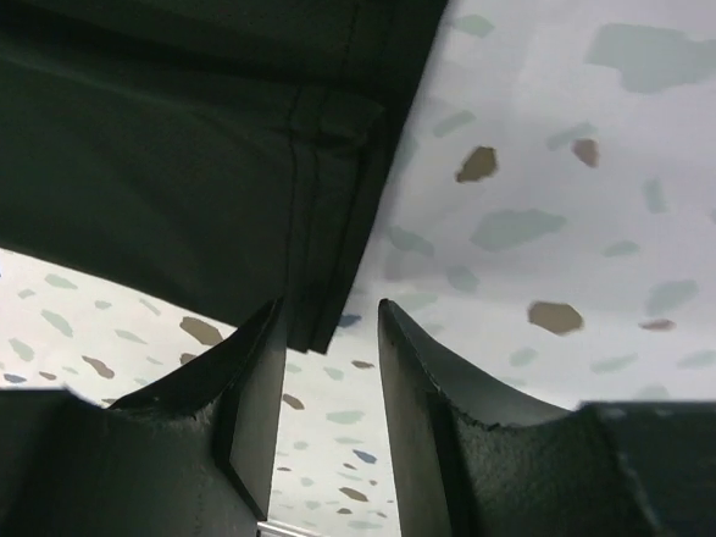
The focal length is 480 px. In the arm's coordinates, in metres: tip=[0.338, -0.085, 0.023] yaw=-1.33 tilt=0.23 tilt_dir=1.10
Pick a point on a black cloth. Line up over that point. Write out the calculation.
Black cloth: at (167, 125)
Where the gripper would land: (338, 280)
Error right in the image ≈ -0.050 m
Error up in the image ≈ 0.049 m
Image right, in the arm's axes = (cos(yaw), sin(yaw)) = (cos(-1.33), sin(-1.33)) = (0.238, -0.971)
Image up, in the arm's axes = (-sin(yaw), cos(yaw)) = (0.971, 0.238)
Move = error right × image right + error up × image up = -0.050 × (0.238, -0.971) + 0.049 × (0.971, 0.238) = (0.036, 0.060) m
Goal = tip + move = (0.338, -0.085) + (0.036, 0.060) = (0.374, -0.025) m
Length of the move = √(0.036² + 0.060²) = 0.070 m
Lined up already (within 0.02 m)? 0.070 ≥ 0.02, so no
